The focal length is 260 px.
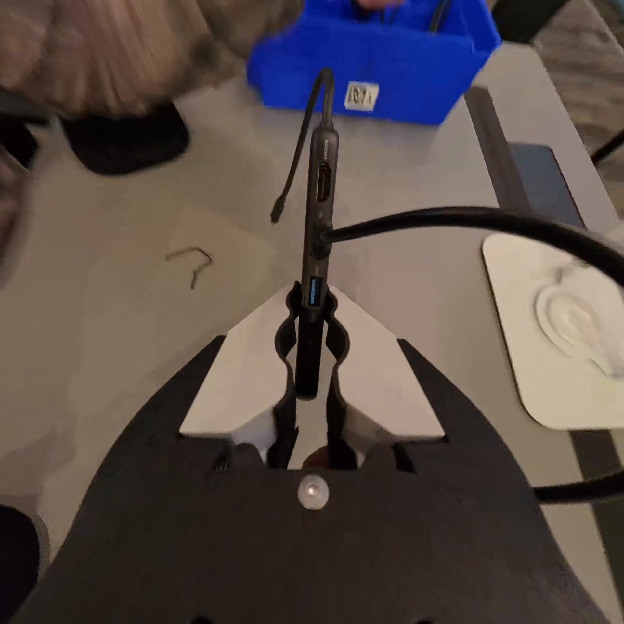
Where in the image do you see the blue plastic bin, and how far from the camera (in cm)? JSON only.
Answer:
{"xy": [371, 50], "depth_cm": 30.3}

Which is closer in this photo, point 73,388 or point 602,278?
point 73,388

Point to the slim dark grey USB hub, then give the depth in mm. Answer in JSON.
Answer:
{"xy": [314, 214], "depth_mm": 106}

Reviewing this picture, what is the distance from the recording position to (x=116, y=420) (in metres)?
0.22

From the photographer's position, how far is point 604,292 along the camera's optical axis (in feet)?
1.04

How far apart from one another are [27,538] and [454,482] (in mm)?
293

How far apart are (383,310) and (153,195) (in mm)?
292

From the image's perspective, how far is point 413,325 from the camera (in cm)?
28.2

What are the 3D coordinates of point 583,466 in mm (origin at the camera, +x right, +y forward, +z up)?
(261, 251, -148)

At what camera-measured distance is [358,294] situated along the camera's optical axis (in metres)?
0.29

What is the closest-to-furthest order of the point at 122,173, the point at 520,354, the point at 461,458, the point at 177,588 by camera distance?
the point at 177,588 < the point at 461,458 < the point at 520,354 < the point at 122,173

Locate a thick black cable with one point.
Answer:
[473, 219]

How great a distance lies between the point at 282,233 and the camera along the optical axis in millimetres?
303

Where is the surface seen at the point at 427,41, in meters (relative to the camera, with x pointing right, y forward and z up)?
(0.129, 0.292, 0.303)

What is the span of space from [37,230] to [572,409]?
578mm

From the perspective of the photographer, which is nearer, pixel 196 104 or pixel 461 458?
pixel 461 458

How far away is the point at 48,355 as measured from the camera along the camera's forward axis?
0.23m

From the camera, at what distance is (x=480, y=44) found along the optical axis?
12.80 inches

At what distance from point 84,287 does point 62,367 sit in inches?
3.05

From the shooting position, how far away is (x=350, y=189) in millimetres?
336
